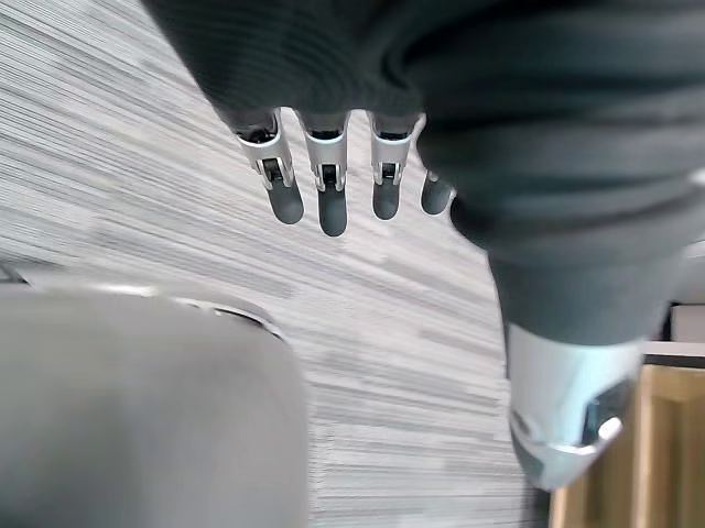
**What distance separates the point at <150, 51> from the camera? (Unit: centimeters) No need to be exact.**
49cm

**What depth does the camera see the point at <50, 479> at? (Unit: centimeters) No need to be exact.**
16cm

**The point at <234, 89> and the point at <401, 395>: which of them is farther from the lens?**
The point at <401, 395>

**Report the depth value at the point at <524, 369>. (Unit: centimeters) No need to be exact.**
6cm

